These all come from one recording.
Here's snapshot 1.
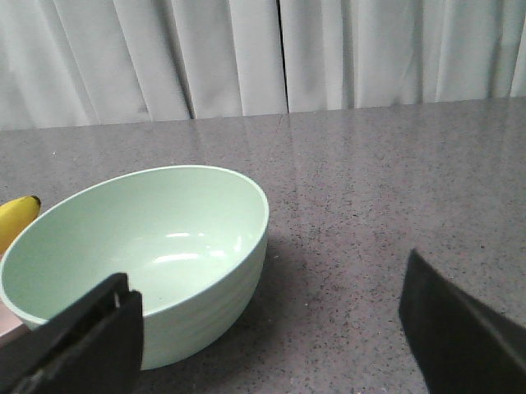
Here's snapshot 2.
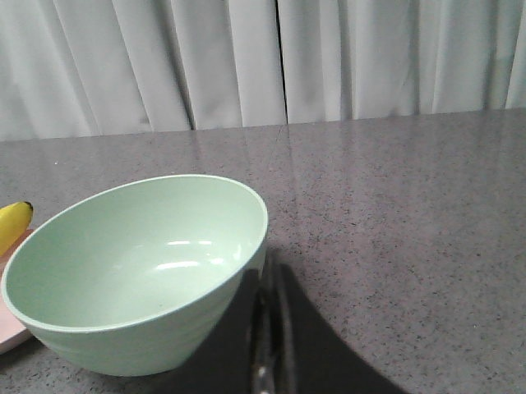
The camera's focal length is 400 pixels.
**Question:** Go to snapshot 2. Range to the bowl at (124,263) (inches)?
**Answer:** 15.5 in

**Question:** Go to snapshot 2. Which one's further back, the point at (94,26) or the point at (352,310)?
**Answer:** the point at (94,26)

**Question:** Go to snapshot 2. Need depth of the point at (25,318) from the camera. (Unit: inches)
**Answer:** 9.8 in

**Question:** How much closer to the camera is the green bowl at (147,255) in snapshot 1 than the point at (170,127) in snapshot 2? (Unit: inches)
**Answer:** 17.2 in

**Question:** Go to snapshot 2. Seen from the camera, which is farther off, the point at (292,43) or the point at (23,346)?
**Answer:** the point at (292,43)

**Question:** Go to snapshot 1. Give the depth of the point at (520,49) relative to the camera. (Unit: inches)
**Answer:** 26.1 in

